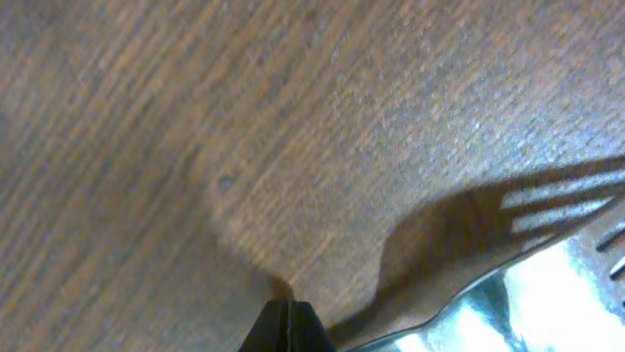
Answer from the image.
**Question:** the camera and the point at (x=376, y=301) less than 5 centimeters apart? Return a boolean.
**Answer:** False

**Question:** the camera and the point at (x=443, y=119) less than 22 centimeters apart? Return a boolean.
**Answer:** True

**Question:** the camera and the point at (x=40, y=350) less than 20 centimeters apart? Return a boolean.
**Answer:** True

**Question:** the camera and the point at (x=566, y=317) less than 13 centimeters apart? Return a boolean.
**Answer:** True

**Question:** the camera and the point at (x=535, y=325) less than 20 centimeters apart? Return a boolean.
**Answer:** True

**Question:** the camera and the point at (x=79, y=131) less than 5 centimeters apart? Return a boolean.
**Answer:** False

